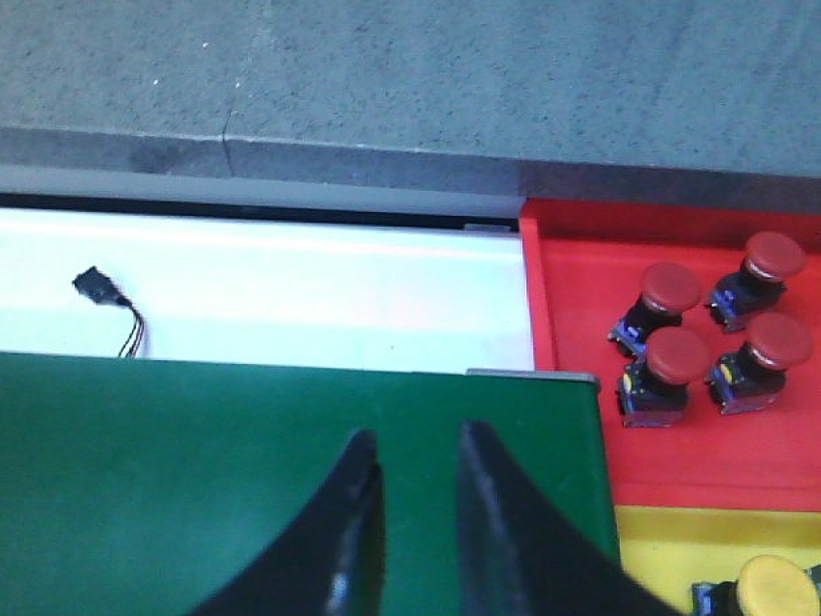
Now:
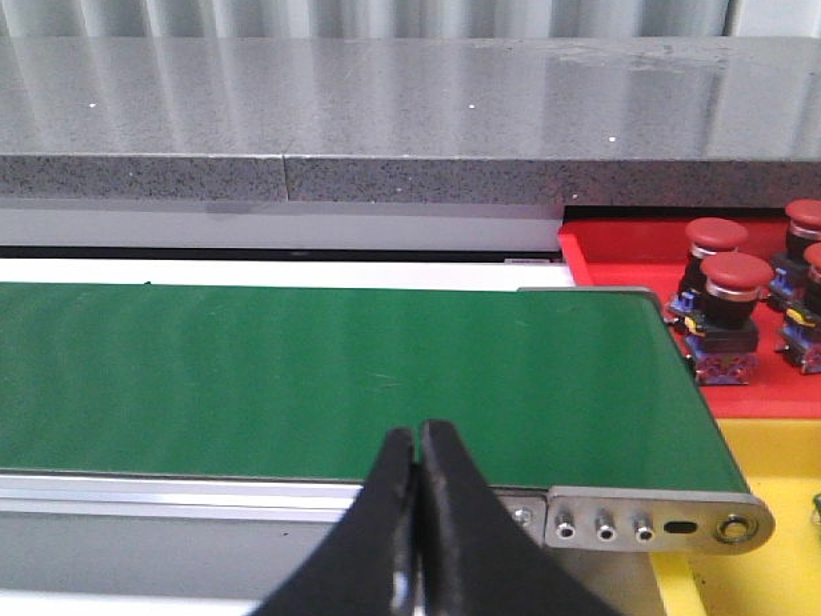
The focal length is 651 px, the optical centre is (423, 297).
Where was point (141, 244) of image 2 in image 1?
[76, 195]
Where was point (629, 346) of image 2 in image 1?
[565, 465]
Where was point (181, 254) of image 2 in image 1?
[122, 208]
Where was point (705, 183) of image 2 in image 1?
[675, 186]
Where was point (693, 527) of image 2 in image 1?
out of view
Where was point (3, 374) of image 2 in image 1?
out of view
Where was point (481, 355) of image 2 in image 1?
[431, 477]
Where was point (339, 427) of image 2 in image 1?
hidden
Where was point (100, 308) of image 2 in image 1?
[59, 398]
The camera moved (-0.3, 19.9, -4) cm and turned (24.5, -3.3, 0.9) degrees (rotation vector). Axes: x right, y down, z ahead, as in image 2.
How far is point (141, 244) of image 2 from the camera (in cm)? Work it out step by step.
Same point in image 1: (76, 195)
Lens distortion: small
With the camera's turn undone = (76, 195) rotated by (-24.5, 3.3, -0.9) degrees = (115, 483)
Shift in y = 483 - 244 = 239 px
Pixels from centre = 483 - 297 = 186 px
Depth = (focal length * move down - pixels from centre * move ahead) / shift = (651 * 19.9 - 186 * (-4)) / 239 = (12954.9 - (-744)) / 239 = 13698.9 / 239 = 57.3 cm
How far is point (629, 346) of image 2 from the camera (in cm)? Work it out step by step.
Same point in image 1: (565, 465)
Lens distortion: small
With the camera's turn undone = (565, 465) rotated by (-24.5, 3.3, -0.9) degrees = (652, 827)
Shift in y = 827 - 346 = 481 px
Pixels from centre = 827 - 297 = 530 px
Depth = (focal length * move down - pixels from centre * move ahead) / shift = (651 * 19.9 - 530 * (-4)) / 481 = (12954.9 - (-2120)) / 481 = 15074.9 / 481 = 31.3 cm
